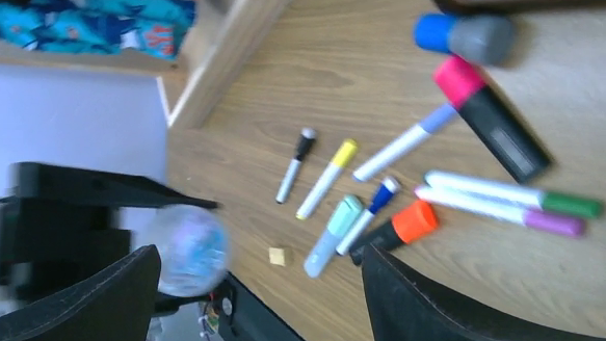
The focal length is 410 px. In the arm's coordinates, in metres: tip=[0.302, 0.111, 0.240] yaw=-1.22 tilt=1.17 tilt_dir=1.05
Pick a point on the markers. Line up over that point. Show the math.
Markers: at (507, 202)
Where the gripper would land: (539, 210)
Error right in the image ~ -0.022 m
Error up in the image ~ 0.005 m
Image right, in the arm's axes = (cos(yaw), sin(yaw)) = (cos(-1.22), sin(-1.22)) = (0.344, -0.939)
Image up, in the arm's axes = (-sin(yaw), cos(yaw)) = (0.939, 0.344)
Move = error right * image right + error up * image up = -0.022 * (0.344, -0.939) + 0.005 * (0.939, 0.344) = (-0.003, 0.022) m
New position = tip + move = (0.302, 0.111) + (-0.003, 0.022) = (0.299, 0.133) m
Length of the move = sqrt((-0.003)**2 + 0.022**2) = 0.022 m
Already lined up (within 0.02 m)? 0.022 >= 0.02, so no
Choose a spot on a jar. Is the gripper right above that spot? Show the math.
Jar: at (188, 251)
Where the gripper would land: (539, 210)
Error right in the image ~ -0.121 m
Error up in the image ~ -0.023 m
Image right, in the arm's axes = (cos(yaw), sin(yaw)) = (cos(-1.22), sin(-1.22)) = (0.344, -0.939)
Image up, in the arm's axes = (-sin(yaw), cos(yaw)) = (0.939, 0.344)
Move = error right * image right + error up * image up = -0.121 * (0.344, -0.939) + (-0.023) * (0.939, 0.344) = (-0.063, 0.106) m
New position = tip + move = (0.302, 0.111) + (-0.063, 0.106) = (0.239, 0.217) m
Length of the move = sqrt((-0.063)**2 + 0.106**2) = 0.123 m
Lined up (within 0.02 m)? 0.123 >= 0.02, so no
